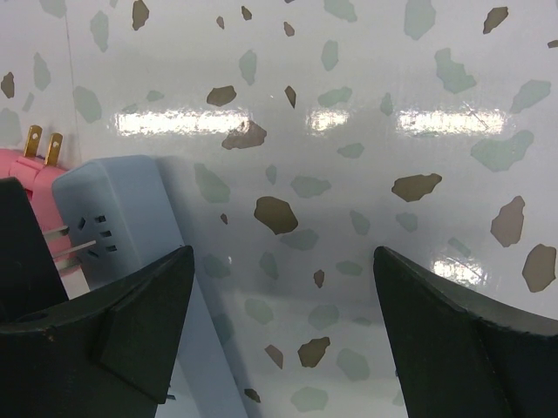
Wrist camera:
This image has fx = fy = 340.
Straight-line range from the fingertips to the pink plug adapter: 12.5 cm.
